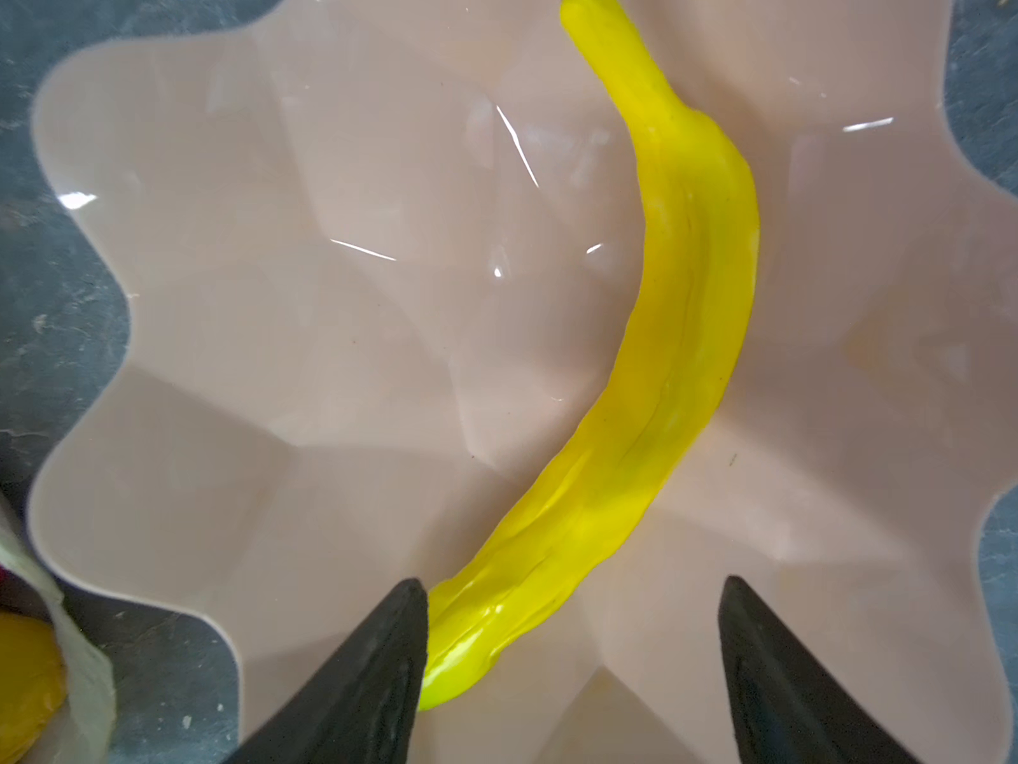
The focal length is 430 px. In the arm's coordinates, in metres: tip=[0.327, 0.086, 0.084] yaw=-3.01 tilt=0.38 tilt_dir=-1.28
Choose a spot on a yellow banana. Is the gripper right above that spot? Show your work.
Yellow banana: pixel (576, 516)
Going straight down, the gripper lands at: (585, 520)
Error right in the image ≈ -0.003 m
Error up in the image ≈ 0.000 m
Image right, in the arm's axes = (cos(yaw), sin(yaw)) = (cos(-3.01), sin(-3.01)) = (-0.991, -0.131)
Image up, in the arm's axes = (-sin(yaw), cos(yaw)) = (0.131, -0.991)
Move = error right × image right + error up × image up = -0.003 × (-0.991, -0.131) + 0.000 × (0.131, -0.991) = (0.003, 0.000) m
Goal = tip + move = (0.327, 0.086) + (0.003, 0.000) = (0.330, 0.086) m
Distance to move = √(0.003² + 0.000²) = 0.003 m
Lined up (within 0.02 m)? 0.003 < 0.02, so yes
